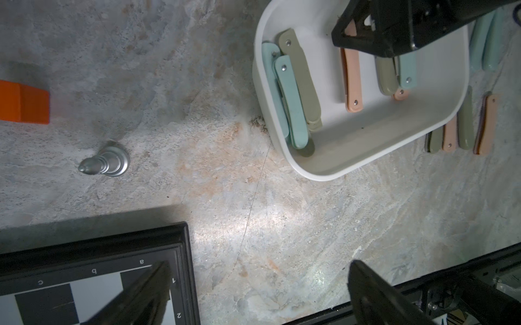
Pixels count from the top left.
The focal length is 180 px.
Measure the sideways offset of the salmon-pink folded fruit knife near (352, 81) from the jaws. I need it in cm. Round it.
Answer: right by 12
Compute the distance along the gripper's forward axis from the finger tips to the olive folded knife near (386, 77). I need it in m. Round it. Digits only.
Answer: 0.20
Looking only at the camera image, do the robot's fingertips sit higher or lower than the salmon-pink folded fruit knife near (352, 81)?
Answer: lower
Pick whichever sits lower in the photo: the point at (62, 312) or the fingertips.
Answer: the point at (62, 312)
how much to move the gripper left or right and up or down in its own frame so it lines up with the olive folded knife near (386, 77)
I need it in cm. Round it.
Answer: right by 17; up by 8
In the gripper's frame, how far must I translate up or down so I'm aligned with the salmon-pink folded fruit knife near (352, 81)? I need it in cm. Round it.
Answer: up by 7
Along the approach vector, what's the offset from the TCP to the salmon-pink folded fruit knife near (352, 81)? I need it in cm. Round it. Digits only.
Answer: 18
